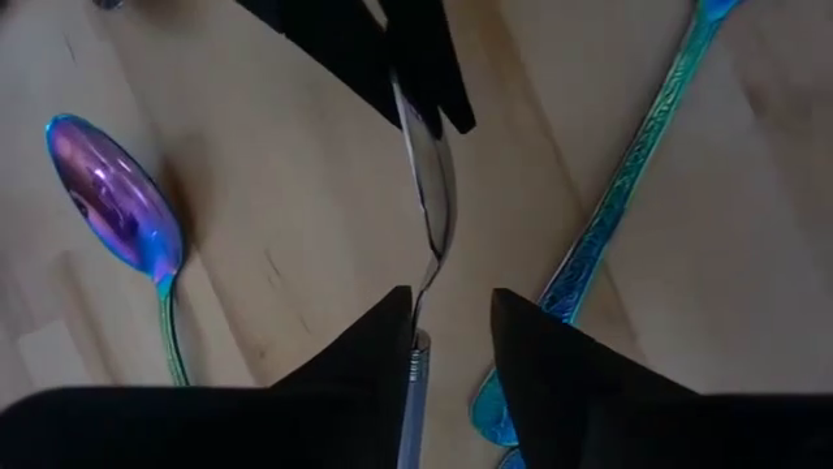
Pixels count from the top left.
<question>Quick one: gripper-relative move to the spoon located at 120,202, all three components? A rough figure will do.</question>
<answer>Left: 12 cm; up: 2 cm; forward: 5 cm</answer>
